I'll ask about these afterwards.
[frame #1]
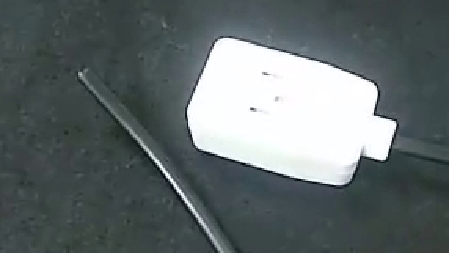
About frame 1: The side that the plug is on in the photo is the right.
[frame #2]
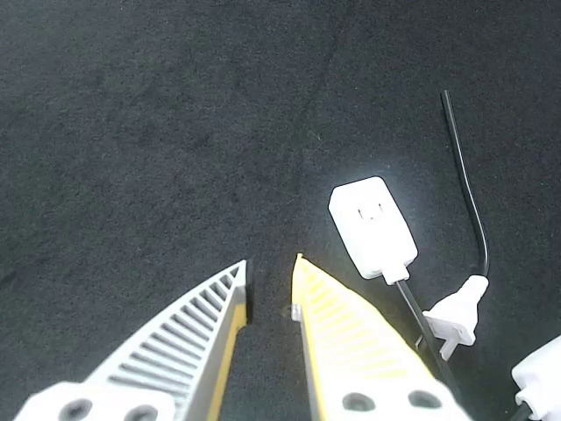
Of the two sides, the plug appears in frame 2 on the right.
